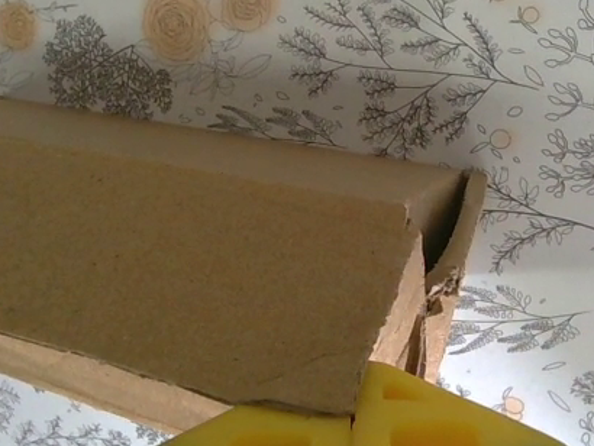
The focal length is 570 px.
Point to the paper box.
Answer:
(135,236)

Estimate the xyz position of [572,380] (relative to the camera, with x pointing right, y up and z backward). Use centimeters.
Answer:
(13.1, -7.4, -26.3)

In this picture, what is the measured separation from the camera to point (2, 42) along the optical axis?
1.097ft

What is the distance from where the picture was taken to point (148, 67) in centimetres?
30.3

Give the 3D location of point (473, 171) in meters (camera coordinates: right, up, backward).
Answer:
(0.081, 0.024, -0.253)

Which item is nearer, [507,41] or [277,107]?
[507,41]

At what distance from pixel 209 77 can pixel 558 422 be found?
9.59 inches

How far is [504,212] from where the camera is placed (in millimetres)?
254

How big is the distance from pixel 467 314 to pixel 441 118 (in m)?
0.097

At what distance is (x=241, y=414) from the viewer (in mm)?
77

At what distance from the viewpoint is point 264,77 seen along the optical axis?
280 mm

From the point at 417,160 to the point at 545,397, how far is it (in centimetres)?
13.1

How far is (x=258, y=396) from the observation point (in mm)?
82

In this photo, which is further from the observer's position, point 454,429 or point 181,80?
point 181,80

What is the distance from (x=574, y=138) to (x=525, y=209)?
3.8 centimetres

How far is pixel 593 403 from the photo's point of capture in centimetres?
26.2

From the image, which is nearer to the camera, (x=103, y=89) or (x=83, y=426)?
(x=103, y=89)

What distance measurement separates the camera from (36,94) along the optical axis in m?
0.335
